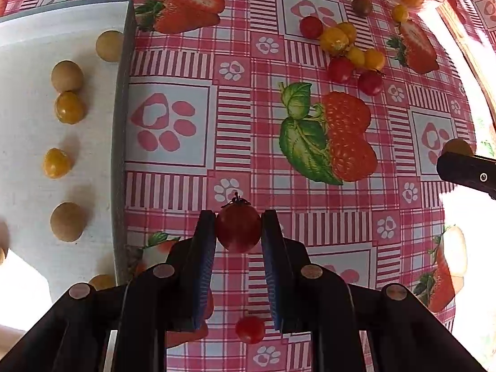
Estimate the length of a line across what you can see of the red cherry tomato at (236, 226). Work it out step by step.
True size ≈ 2.1 cm
Opposite edges: (219, 242), (256, 210)
Size in pixels = √((256 − 219)² + (242 − 210)²) = 49 px
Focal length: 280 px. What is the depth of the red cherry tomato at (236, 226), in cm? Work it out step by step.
Depth = focal length × true size / size in pixels = 280 × 2.1 / 49 = 12.0 cm
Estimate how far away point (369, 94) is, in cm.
21.7
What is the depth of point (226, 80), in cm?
21.0
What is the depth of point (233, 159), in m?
0.194
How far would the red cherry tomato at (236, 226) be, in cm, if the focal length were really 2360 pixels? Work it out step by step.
Depth = focal length × true size / size in pixels = 2360 × 2.1 / 49 = 101.1 cm
